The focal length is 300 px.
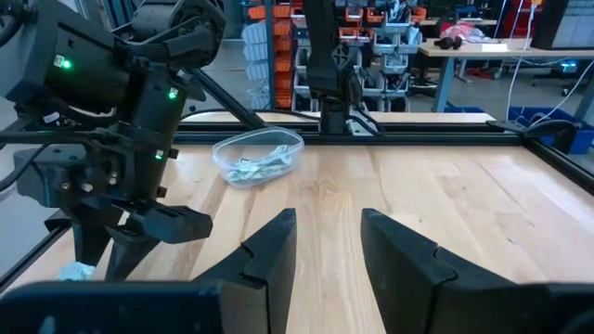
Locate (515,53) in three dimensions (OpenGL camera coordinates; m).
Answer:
(1.387, 0.738, -1.906)

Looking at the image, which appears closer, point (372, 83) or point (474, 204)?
point (474, 204)

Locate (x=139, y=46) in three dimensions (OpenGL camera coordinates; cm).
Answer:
(-12.6, 9.6, -23.6)

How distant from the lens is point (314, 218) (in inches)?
15.58

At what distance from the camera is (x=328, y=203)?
0.424m

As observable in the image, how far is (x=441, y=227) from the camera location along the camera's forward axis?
0.376 meters

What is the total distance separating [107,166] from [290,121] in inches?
19.34

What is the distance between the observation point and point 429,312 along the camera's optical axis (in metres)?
0.061

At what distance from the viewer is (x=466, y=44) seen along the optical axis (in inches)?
81.60

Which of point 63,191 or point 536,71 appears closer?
point 63,191

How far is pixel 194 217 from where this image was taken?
10.03 inches

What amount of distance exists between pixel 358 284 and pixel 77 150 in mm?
276

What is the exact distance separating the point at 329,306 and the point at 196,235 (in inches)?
5.52

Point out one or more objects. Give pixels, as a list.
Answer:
- clear tub [258, 154]

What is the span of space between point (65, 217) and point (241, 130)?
0.323 m

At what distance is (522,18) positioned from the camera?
3.368 m

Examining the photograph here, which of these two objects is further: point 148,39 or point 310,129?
point 310,129

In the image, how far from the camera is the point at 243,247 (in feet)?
0.242
